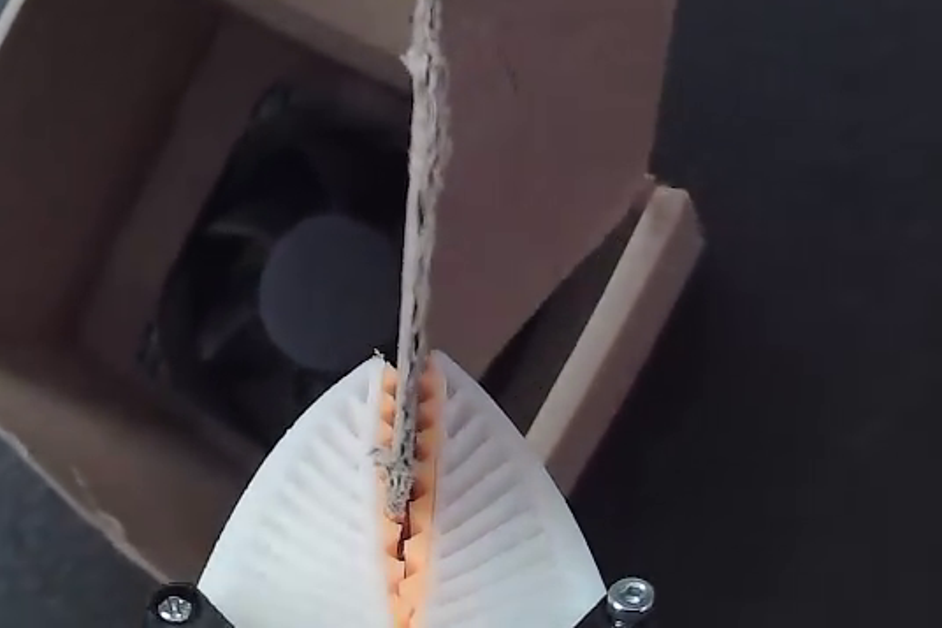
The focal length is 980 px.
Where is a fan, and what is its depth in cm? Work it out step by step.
Pixel: (287, 285)
Edge pixels: (228, 421), (377, 123)
Apparent size = √((377 − 228)² + (421 − 123)²) = 333 px
Real size ≈ 10.0 cm
Distance from the camera = focal length × real size / apparent size = 980 × 10.0 / 333 = 29.4 cm
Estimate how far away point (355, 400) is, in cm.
13.5
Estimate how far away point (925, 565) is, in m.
0.216
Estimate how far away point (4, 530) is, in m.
0.313
